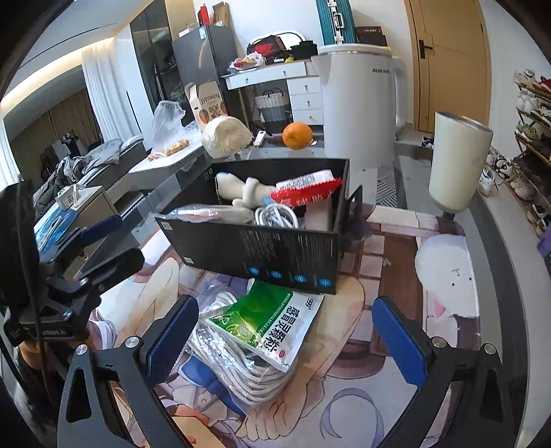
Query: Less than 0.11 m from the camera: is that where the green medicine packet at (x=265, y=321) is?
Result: no
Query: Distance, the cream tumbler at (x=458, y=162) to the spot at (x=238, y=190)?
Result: 0.278 m
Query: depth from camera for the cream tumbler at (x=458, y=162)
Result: 0.177 m
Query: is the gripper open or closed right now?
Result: the gripper is open.
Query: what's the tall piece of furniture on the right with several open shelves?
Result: a shoe rack
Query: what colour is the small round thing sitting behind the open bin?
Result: orange
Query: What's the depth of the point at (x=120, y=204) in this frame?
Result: 1.440 m
